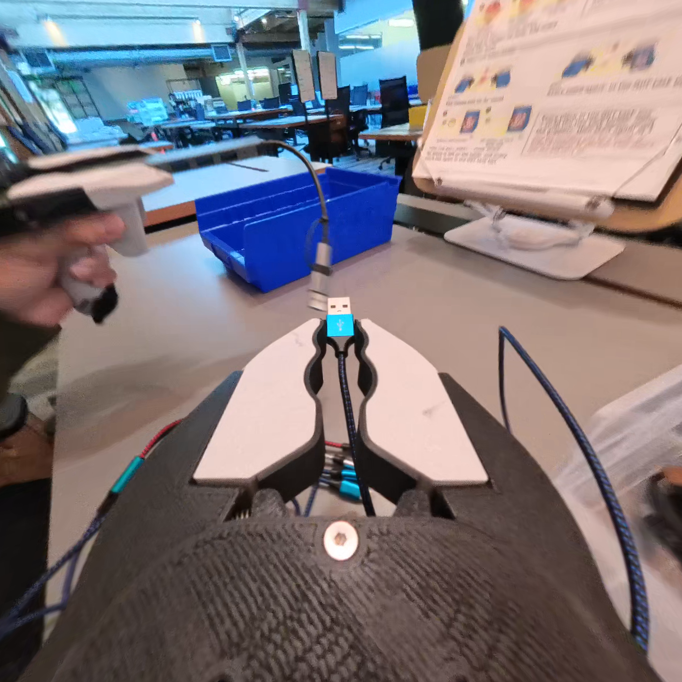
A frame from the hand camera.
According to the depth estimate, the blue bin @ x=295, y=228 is 0.391 m from the camera.
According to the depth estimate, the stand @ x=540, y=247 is 0.445 m from the camera.
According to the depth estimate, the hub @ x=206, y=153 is 1.291 m from the camera.
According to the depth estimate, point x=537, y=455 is 0.211 m from the camera.
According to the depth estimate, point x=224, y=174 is 0.974 m from the camera.
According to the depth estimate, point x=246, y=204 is 0.528 m from the camera.
